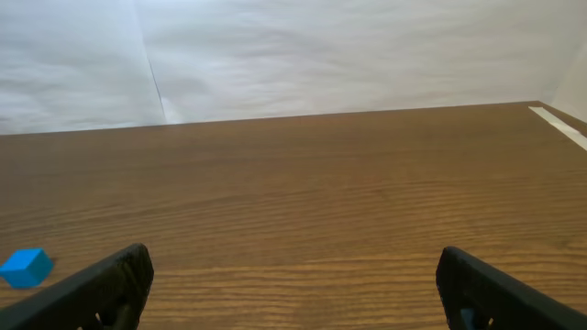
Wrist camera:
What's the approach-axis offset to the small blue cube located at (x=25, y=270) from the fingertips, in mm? The small blue cube located at (x=25, y=270) is 130 mm ahead.
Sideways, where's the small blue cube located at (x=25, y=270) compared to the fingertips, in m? About 0.262 m left, I think.
